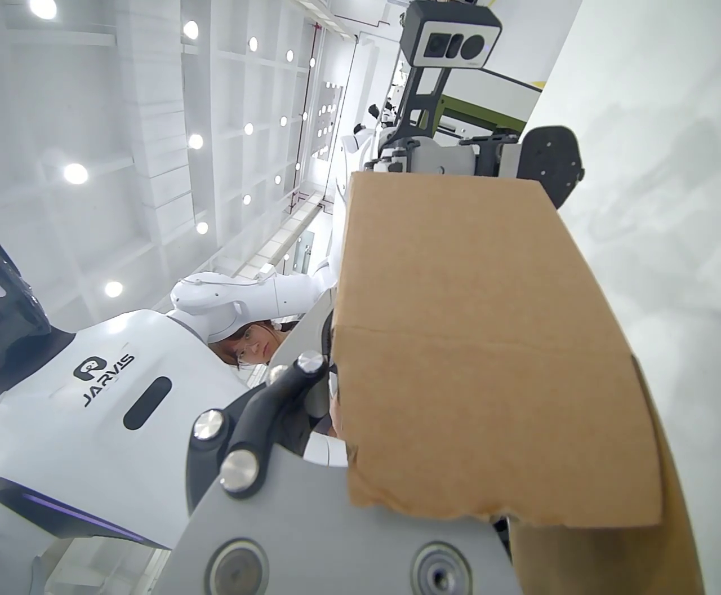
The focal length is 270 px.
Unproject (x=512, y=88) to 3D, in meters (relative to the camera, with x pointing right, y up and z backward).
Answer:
(0.701, 0.854, -1.140)

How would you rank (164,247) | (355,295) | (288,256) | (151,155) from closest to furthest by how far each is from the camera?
(355,295) < (151,155) < (164,247) < (288,256)

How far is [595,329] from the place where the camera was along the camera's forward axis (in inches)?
2.65

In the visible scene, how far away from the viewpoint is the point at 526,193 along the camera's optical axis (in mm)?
104

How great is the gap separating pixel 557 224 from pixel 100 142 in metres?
4.430

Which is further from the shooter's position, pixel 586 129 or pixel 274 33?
pixel 274 33

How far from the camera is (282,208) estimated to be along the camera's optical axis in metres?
6.345

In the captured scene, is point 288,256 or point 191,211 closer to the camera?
point 191,211

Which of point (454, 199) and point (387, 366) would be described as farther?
point (454, 199)

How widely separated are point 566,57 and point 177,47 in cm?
463.0

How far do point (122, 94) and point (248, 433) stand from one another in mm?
4576

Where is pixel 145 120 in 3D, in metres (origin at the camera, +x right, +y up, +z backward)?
(-2.653, 2.000, -3.187)

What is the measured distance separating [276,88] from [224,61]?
1.267m

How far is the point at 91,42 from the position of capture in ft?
7.580

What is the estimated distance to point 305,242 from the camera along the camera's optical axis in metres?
6.084

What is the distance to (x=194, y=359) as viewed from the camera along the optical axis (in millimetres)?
381

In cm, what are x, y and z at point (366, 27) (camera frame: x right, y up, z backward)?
(18.3, 446.4, -451.4)

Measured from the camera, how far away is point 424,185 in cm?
10.9

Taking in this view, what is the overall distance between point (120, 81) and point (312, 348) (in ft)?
14.833

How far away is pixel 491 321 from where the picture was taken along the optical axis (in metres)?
0.069

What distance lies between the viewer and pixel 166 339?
1.228 feet

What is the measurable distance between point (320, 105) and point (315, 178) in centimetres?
150.9

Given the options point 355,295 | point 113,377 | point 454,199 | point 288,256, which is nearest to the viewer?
point 355,295
